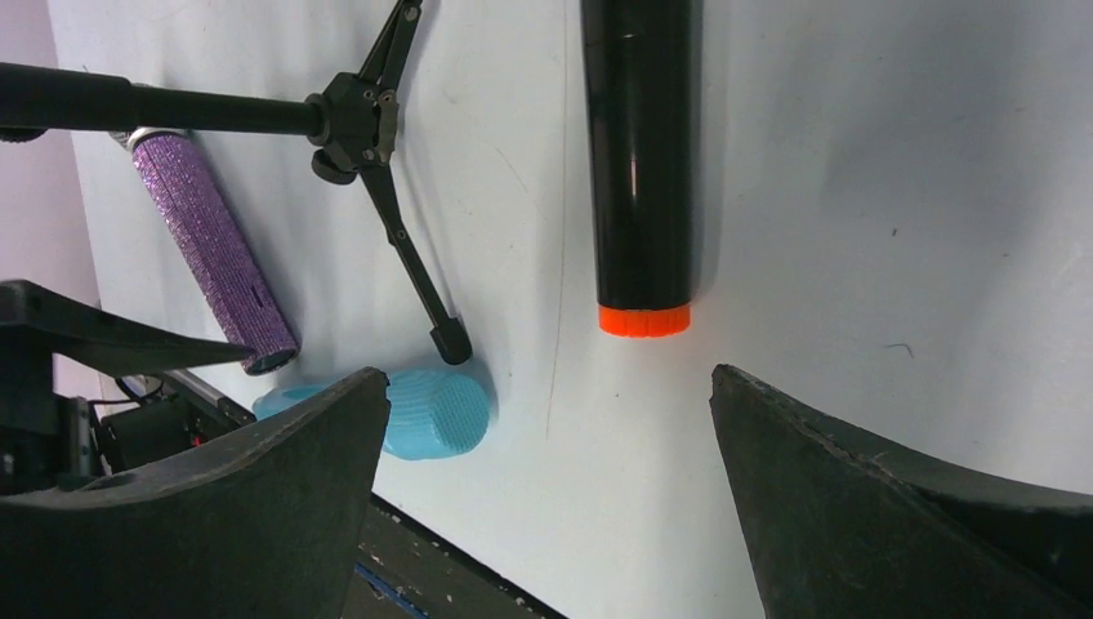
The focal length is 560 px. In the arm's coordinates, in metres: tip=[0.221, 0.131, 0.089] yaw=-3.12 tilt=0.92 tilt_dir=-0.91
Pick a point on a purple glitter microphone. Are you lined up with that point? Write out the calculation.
Purple glitter microphone: at (175, 174)
Where the gripper would land if lowered vertically: (639, 340)
Gap right in the image ~ -0.362 m
Gap up in the image ~ 0.065 m
Image right, in the arm's axes = (cos(yaw), sin(yaw)) = (cos(-3.12), sin(-3.12)) = (-1.000, -0.022)
Image up, in the arm's axes = (-sin(yaw), cos(yaw)) = (0.022, -1.000)
Move = gap right * image right + gap up * image up = -0.362 * (-1.000, -0.022) + 0.065 * (0.022, -1.000) = (0.363, -0.057) m
Target = tip + move = (0.221, 0.131) + (0.363, -0.057) = (0.584, 0.074) m
Length of the move = sqrt(0.363**2 + (-0.057)**2) = 0.367 m
Lined up (within 0.02 m)? 0.367 >= 0.02, so no
